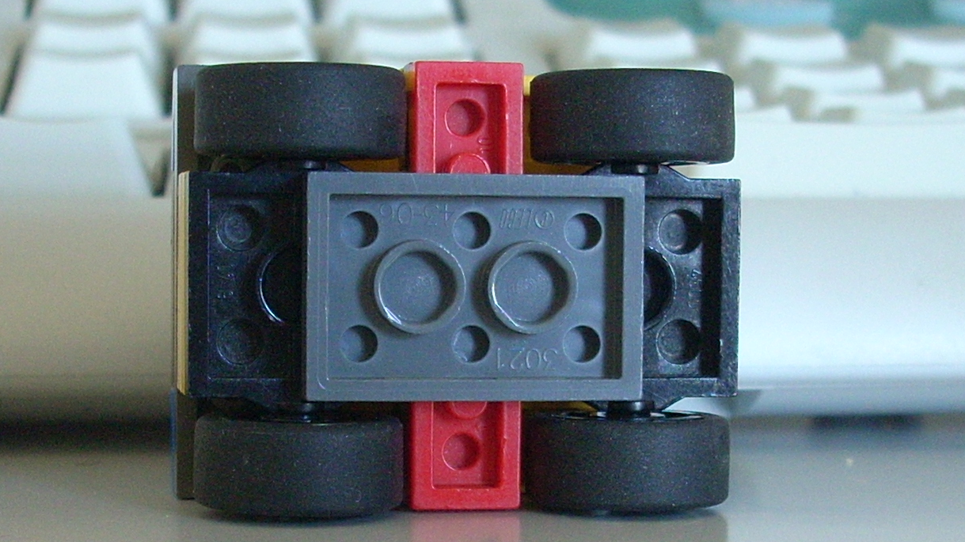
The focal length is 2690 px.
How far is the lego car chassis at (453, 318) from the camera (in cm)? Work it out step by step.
Opposite edges: (174, 289), (739, 289)
True size: about 4.2 cm
Apparent size = 739 - 174 = 565 px
Distance = focal length * true size / apparent size = 2690 * 4.2 / 565 = 20.0 cm
